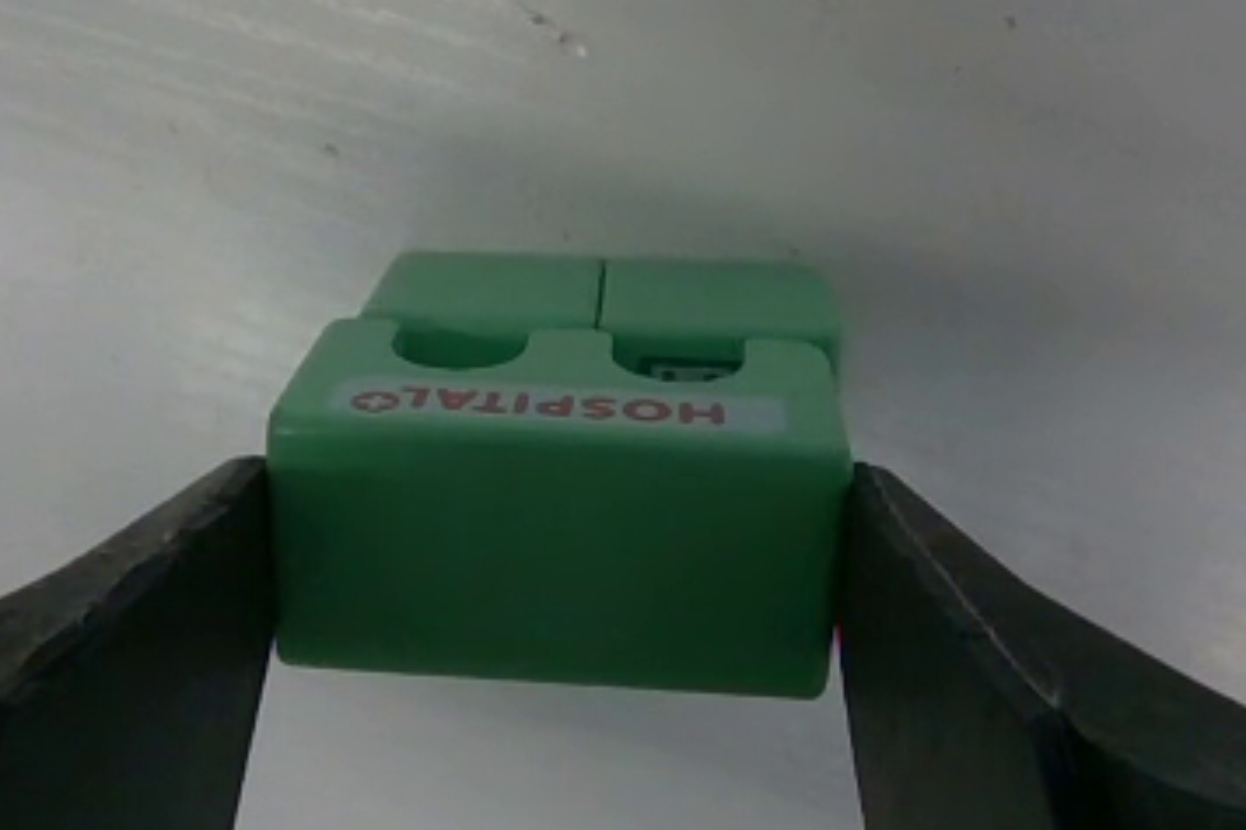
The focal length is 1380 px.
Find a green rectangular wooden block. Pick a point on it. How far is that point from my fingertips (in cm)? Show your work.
Where the fingertips would meet: at (554, 499), depth ~ 14.9 cm
Green rectangular wooden block: at (551, 523), depth ~ 14.0 cm
Forward = object depth - fingertip depth = 14.0 - 14.9 = -0.9 cm
Right of the fingertips ~ 0.0 cm
Down from the fingertips ~ 0.1 cm
Straight-line distance = sqrt(forward**2 + right**2 + down**2) = sqrt((-0.9)**2 + 0.0**2 + 0.1**2) = 0.9 cm
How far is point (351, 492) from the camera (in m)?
0.140
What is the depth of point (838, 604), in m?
0.141
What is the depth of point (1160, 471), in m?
0.203
